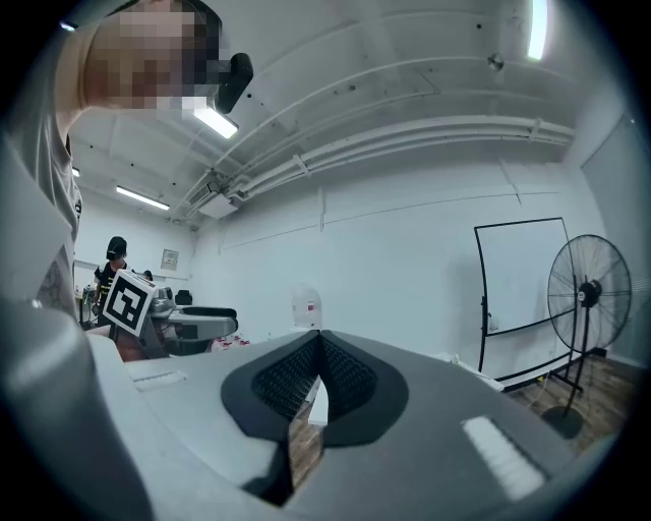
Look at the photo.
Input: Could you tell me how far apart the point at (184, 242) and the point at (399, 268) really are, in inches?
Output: 208.5 inches.
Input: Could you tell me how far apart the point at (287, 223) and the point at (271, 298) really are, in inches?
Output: 44.4 inches.
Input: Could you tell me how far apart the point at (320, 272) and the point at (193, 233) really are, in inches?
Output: 177.6 inches.
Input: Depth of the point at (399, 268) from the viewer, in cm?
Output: 143.2 centimeters.
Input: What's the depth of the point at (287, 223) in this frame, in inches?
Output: 87.1 inches.
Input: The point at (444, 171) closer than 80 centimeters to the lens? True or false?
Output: False.
